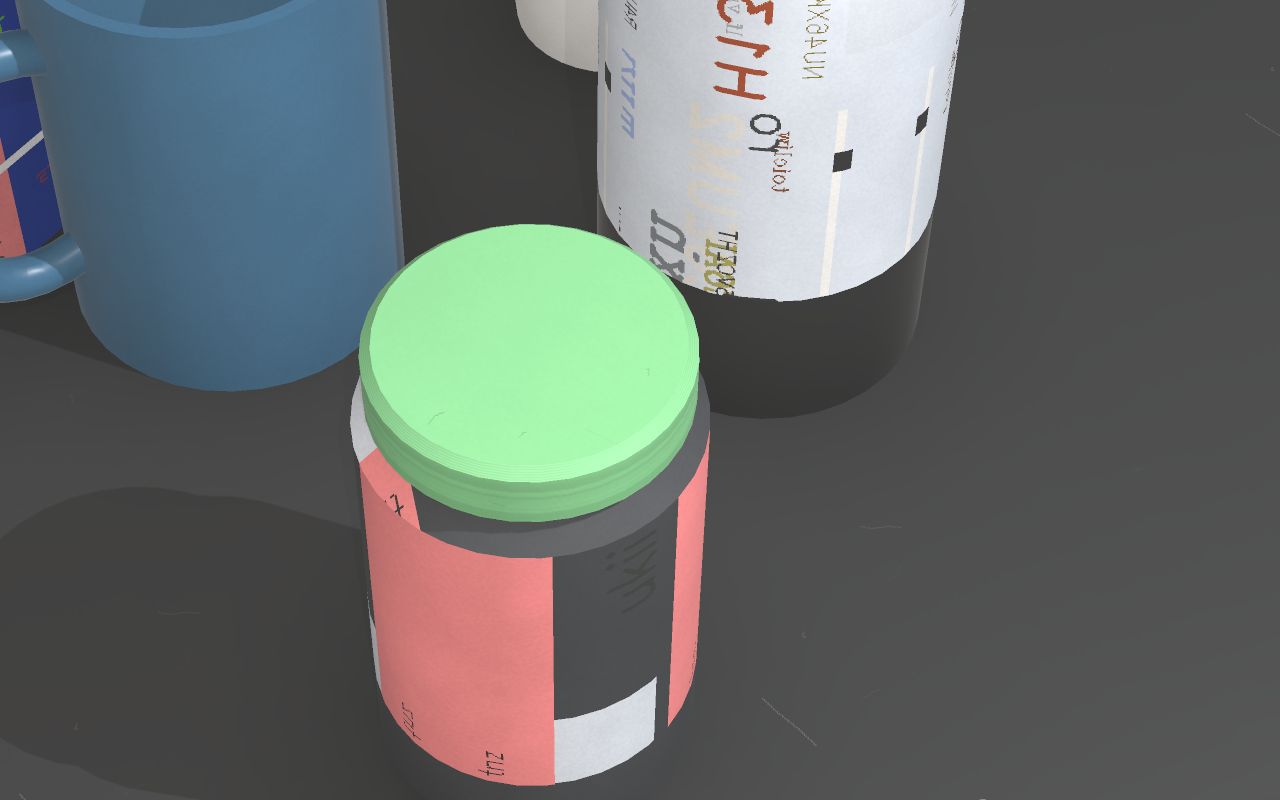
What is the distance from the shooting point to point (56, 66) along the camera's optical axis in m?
0.559

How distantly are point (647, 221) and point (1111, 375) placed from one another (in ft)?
0.394

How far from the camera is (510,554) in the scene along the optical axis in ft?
1.548

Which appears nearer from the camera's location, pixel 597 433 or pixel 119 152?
pixel 597 433

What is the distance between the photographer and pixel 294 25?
0.547m

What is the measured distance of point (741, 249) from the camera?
57.8cm

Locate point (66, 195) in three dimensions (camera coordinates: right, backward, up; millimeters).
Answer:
(-125, -596, 45)

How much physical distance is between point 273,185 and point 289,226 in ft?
0.046

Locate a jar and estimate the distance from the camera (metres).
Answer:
(532, 515), 0.467 metres

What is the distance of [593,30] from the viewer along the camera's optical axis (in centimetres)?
67.9

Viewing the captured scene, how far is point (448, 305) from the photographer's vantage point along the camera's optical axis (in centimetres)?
48.2

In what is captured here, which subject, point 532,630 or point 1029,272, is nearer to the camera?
point 532,630

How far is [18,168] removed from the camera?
2.056ft

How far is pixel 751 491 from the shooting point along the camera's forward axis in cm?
60.7

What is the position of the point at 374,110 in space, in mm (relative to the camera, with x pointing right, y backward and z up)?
(-57, -589, 62)

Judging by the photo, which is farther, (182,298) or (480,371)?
(182,298)

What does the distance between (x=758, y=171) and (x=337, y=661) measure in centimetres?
13.6

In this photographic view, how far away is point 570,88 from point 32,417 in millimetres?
161
